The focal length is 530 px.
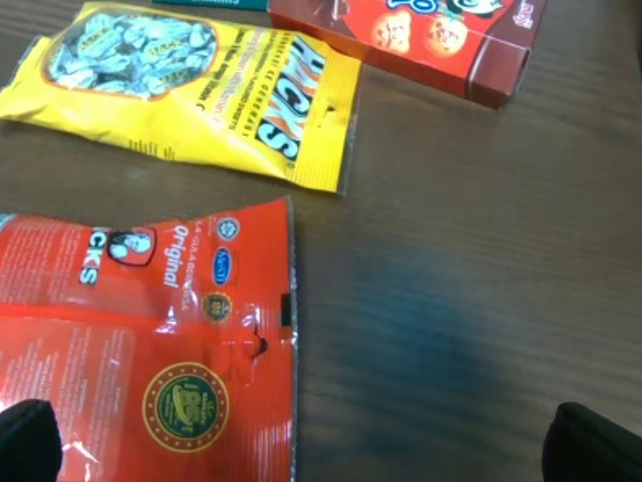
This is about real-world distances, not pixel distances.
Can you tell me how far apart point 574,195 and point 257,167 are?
6.22 inches

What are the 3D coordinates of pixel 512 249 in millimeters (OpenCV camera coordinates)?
(87, 4, 245)

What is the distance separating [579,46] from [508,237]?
17.1 centimetres

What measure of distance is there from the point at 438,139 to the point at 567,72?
0.109 metres

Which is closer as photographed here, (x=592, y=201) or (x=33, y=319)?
(x=33, y=319)

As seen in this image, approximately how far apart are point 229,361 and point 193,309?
2.2cm

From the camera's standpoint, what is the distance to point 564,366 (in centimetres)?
21.5

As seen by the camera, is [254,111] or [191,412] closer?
[191,412]

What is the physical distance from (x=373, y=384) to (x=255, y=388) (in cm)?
5.3

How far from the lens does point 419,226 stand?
0.247 m

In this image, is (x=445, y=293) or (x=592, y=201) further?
(x=592, y=201)

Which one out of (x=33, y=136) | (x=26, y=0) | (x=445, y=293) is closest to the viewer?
(x=445, y=293)

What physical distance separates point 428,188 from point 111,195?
0.149 meters

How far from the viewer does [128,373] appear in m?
0.161

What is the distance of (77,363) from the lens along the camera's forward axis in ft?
0.521

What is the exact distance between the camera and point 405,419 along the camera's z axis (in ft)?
0.644

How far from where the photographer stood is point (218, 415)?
16.3 centimetres

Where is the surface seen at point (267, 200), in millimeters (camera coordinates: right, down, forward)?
(-25, -19, 245)

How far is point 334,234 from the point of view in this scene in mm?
239

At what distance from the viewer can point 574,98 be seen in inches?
12.23

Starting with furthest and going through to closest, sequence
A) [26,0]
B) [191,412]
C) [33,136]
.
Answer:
[26,0], [33,136], [191,412]

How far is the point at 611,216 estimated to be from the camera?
26.3 cm

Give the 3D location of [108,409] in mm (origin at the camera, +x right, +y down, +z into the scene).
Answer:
(-64, 50, 155)
